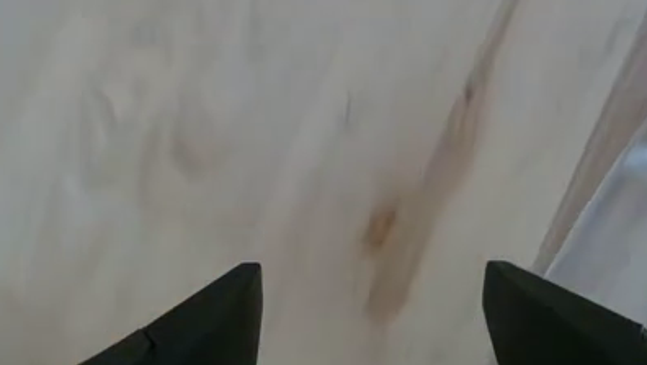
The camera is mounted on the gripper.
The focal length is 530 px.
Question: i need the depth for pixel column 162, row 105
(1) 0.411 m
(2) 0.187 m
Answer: 2

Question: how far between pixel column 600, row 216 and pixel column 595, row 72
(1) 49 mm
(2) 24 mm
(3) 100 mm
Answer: 1

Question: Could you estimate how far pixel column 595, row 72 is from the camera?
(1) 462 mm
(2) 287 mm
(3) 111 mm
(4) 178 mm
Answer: 4

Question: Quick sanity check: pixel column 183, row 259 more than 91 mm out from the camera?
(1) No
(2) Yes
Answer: 2

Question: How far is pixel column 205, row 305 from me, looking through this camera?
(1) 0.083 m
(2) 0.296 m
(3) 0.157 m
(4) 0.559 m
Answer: 1

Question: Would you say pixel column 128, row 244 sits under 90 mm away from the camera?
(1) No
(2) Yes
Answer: 1

